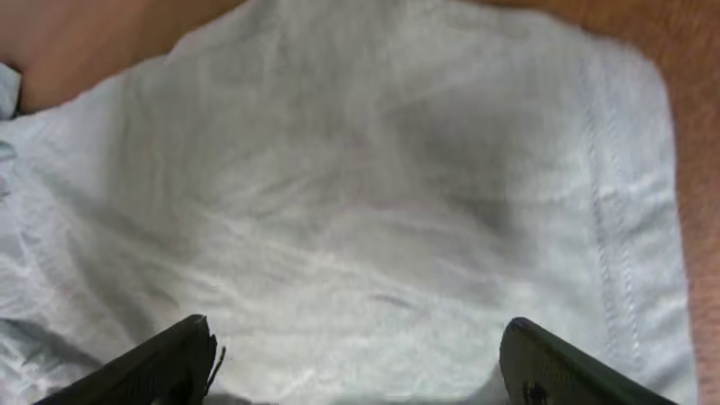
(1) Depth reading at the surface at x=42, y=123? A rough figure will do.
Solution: 32 centimeters
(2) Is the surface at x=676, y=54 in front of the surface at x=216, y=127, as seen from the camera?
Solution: yes
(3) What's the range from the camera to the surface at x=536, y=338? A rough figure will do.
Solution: 8 centimeters
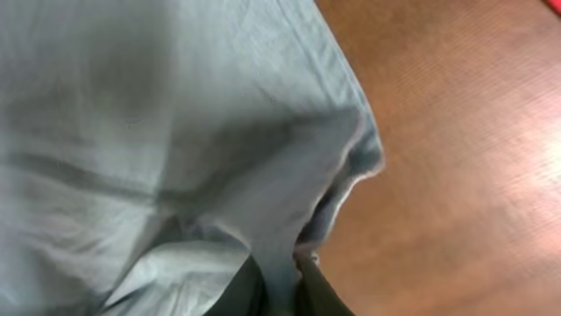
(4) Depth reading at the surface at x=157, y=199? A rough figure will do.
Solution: 28 centimeters
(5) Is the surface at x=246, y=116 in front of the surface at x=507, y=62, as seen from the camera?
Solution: no
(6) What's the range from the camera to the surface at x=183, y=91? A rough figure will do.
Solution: 24 centimeters
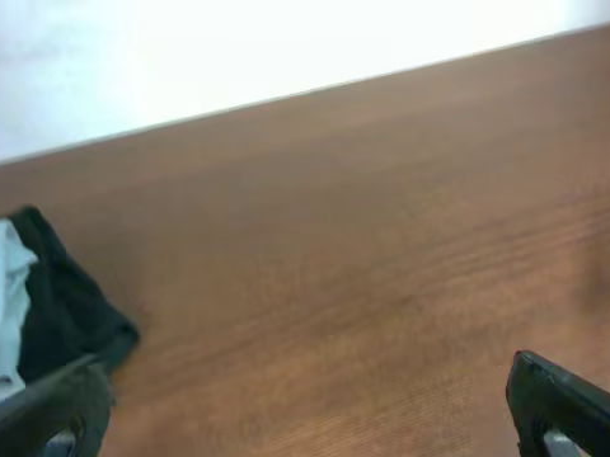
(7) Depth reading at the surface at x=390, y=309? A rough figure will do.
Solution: 29 centimeters
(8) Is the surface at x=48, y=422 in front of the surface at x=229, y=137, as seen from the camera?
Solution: yes
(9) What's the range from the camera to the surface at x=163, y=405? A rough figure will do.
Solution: 25 centimeters
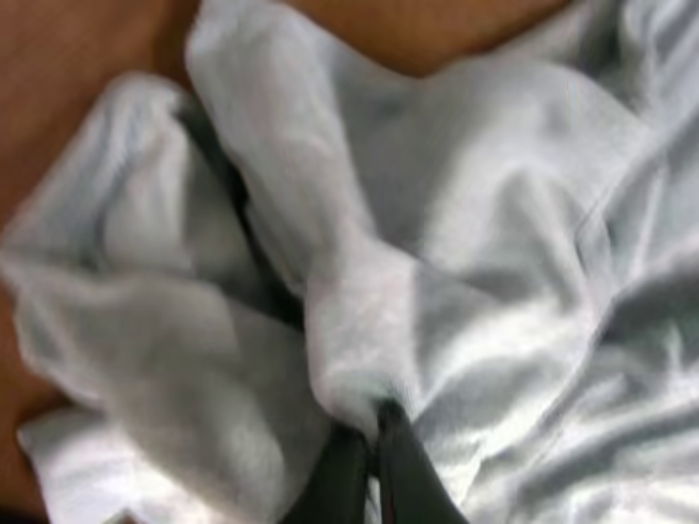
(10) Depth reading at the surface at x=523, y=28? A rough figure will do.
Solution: 12 centimeters
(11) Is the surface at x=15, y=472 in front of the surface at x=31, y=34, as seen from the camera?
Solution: no
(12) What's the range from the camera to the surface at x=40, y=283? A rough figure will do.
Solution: 13 centimeters
